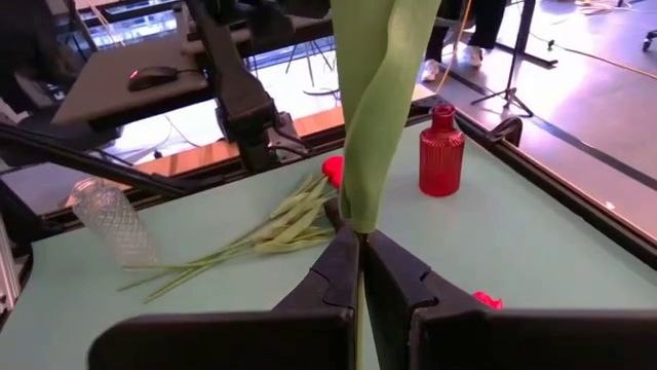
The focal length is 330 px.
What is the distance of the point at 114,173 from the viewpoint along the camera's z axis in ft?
1.594

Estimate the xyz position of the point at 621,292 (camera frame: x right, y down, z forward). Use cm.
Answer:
(29.7, 11.0, 34.1)

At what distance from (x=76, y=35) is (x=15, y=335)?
192.8 centimetres

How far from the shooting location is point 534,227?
1.378ft

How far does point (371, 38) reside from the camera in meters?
0.091

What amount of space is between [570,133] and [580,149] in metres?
0.176

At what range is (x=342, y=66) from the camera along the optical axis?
0.310 ft

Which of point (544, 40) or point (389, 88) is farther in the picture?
point (544, 40)

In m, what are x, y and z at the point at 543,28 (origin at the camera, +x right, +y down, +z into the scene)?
(2.131, -1.607, 3.367)

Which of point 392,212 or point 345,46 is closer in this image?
point 345,46

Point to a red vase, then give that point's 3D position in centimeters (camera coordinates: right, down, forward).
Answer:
(441,152), at (14.2, -4.4, 44.0)

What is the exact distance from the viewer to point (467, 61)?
2998 millimetres

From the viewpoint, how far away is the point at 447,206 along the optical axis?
469 millimetres

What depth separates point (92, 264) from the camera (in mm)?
468

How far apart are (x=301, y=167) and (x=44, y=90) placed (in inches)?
78.56

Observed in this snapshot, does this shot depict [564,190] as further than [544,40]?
No

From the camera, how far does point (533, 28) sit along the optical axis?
3.397m

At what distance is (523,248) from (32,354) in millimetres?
584
